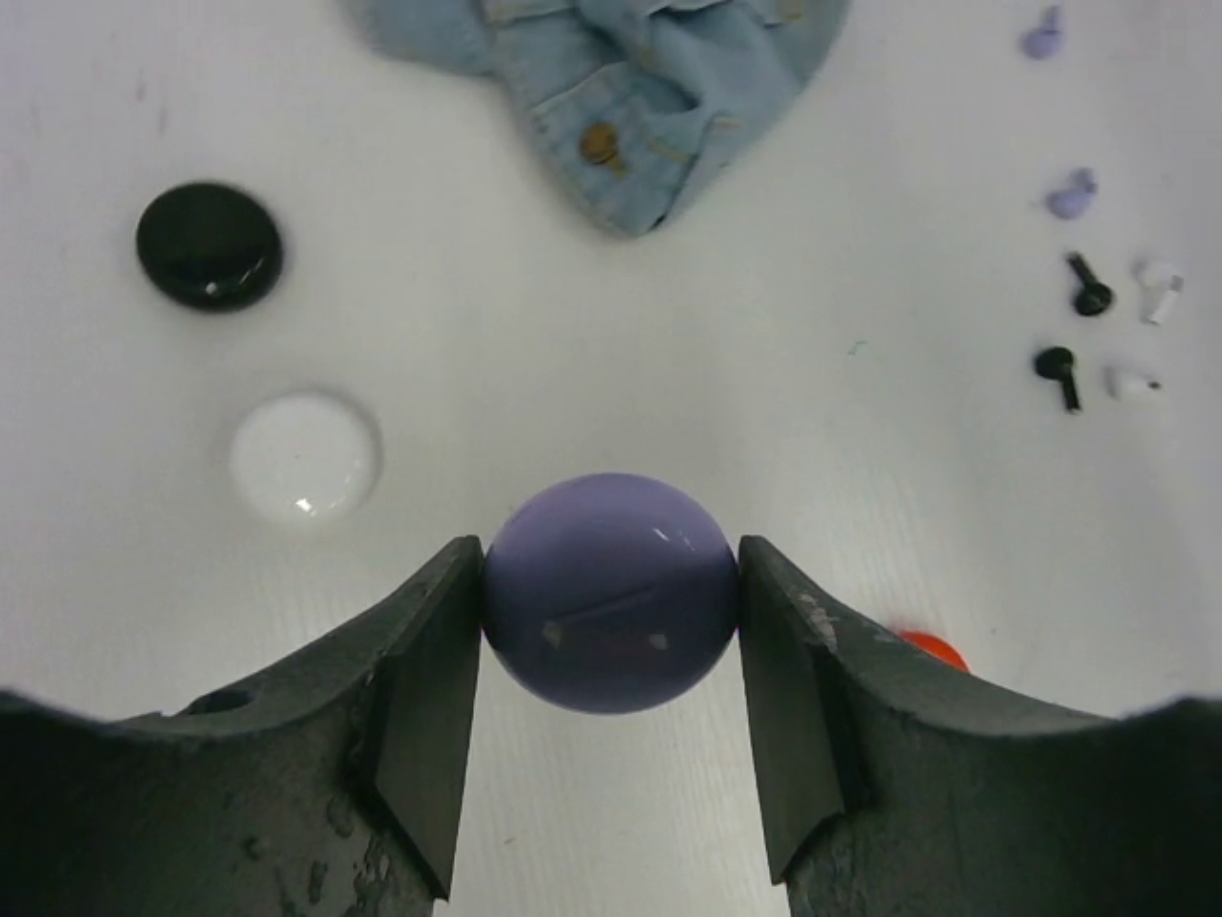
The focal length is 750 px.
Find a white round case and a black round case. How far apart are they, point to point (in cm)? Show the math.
White round case: pixel (302, 455), depth ≈ 26.4 cm
Black round case: pixel (210, 245), depth ≈ 26.8 cm
Gap in the image plane ≈ 8.4 cm
Depth gap = 26.8 - 26.4 = 0.4 cm
Distance = √(gap in the image plane² + depth gap²) = √(8.4² + 0.4²) = 8.4 cm
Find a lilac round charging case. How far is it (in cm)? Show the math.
Location: (611, 597)
Opposite edges: (485, 594), (737, 594)
Apparent size = 737 - 485 = 252 px
Real size ≈ 4.5 cm
Distance from the camera = focal length × real size / apparent size = 750 × 4.5 / 252 = 13.4 cm
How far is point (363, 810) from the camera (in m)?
0.075
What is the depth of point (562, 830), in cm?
27.4
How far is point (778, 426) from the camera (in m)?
0.317
